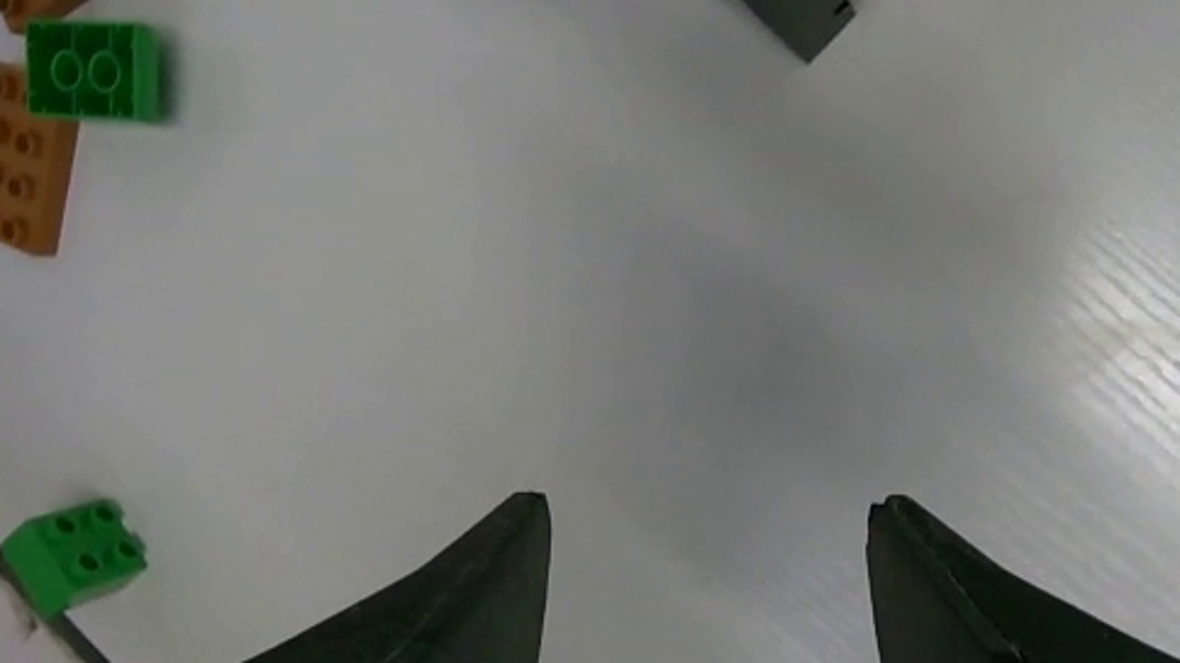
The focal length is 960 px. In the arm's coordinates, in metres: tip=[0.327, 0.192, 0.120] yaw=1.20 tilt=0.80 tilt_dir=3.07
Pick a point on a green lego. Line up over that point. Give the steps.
Green lego: pixel (76, 554)
Going straight down, the gripper lands at: (848, 408)
Error right in the image: about -0.269 m
Error up in the image: about -0.057 m
Image right, in the arm's axes = (cos(yaw), sin(yaw)) = (cos(1.20), sin(1.20)) = (0.362, 0.932)
Image up, in the arm's axes = (-sin(yaw), cos(yaw)) = (-0.932, 0.362)
Move = error right * image right + error up * image up = -0.269 * (0.362, 0.932) + (-0.057) * (-0.932, 0.362) = (-0.044, -0.271) m
New position = tip + move = (0.327, 0.192) + (-0.044, -0.271) = (0.283, -0.079) m
Distance to move = sqrt((-0.044)^2 + (-0.271)^2) = 0.275 m
Lined up already (within 0.02 m)? 0.275 >= 0.02, so no
